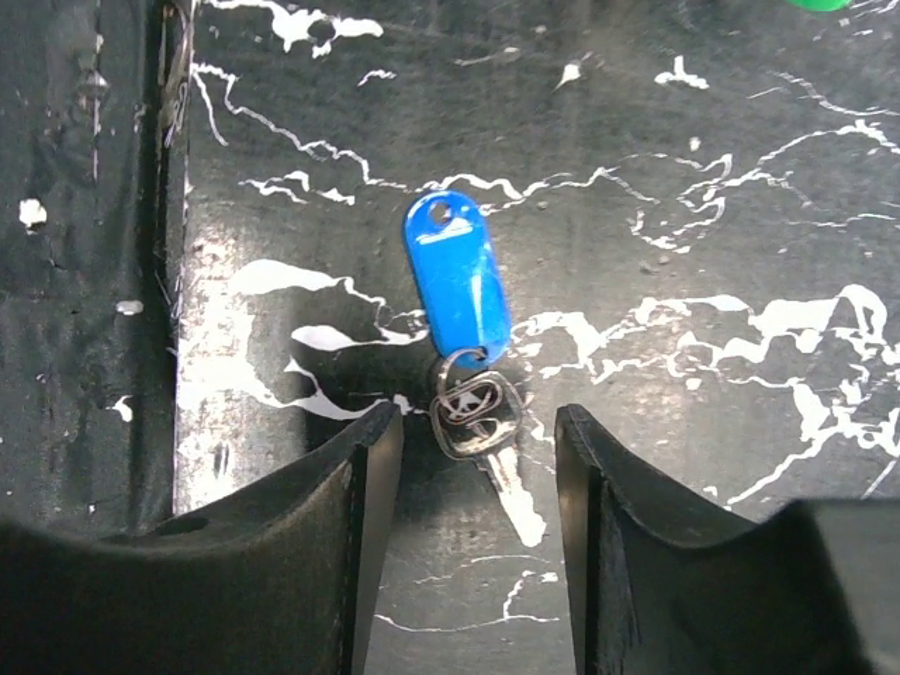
Q1. Which one's nearer to the gripper jaws — the silver key at (474, 411) or the blue tag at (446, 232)? Tell me briefly.
A1. The closer one is the silver key.

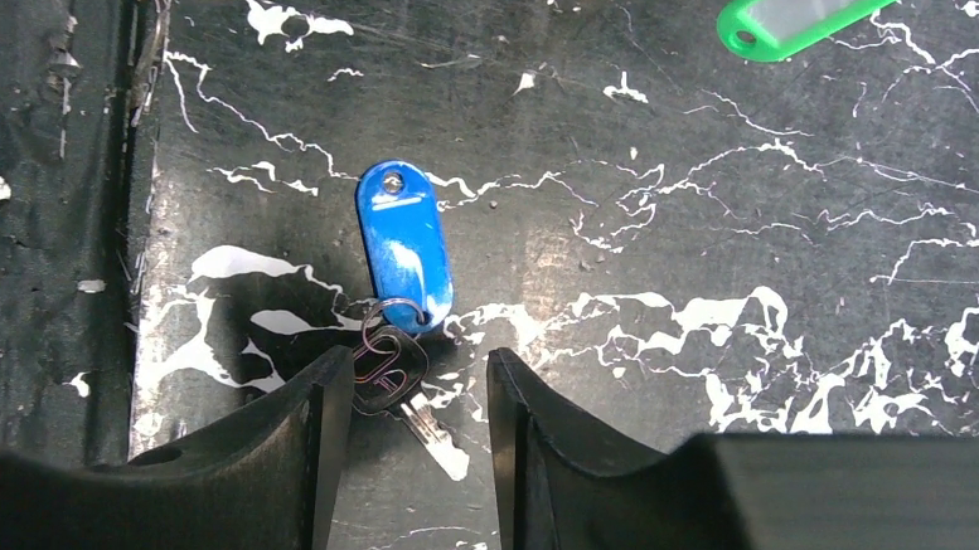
Q2. Which one's nearer to the gripper jaws — the silver key at (412, 408) or the green tag at (776, 18)? Tell me briefly.
A2. The closer one is the silver key.

